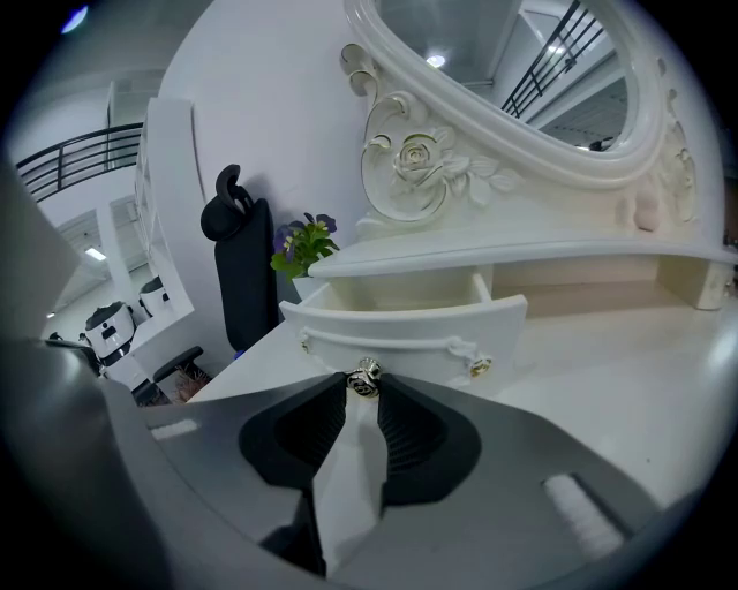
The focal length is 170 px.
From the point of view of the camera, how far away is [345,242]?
14.75 inches

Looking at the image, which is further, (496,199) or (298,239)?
(298,239)

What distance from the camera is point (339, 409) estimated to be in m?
0.091

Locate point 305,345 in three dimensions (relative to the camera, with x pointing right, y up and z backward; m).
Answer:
(-0.050, -0.044, -0.135)

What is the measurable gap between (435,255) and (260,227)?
0.369 m

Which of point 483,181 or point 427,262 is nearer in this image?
point 427,262

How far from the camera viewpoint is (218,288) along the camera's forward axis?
2.298 feet

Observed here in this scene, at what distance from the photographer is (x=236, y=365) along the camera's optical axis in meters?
0.195

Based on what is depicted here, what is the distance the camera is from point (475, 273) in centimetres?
12.8

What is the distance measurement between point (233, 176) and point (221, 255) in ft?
0.981

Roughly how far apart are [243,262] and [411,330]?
0.475 m

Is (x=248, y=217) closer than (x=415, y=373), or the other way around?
(x=415, y=373)

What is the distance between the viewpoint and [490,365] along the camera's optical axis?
0.094m

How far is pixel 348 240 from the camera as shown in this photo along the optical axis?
368 mm

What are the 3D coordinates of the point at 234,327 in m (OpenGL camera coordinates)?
(-0.467, -0.130, -0.523)

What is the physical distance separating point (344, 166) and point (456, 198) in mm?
233

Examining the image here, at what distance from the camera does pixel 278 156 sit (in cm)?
35.4

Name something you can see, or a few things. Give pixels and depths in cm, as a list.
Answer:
- small white drawer [404, 328]: 9.8 cm
